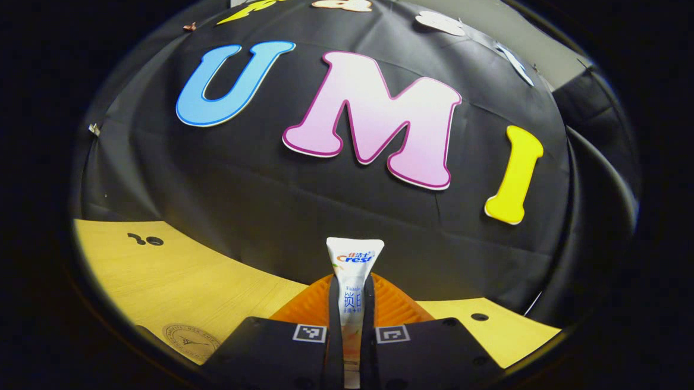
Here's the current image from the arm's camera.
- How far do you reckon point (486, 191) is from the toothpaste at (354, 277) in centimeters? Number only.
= 42.1
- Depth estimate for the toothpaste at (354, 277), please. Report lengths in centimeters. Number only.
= 12.6
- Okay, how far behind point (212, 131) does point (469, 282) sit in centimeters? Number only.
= 5.2
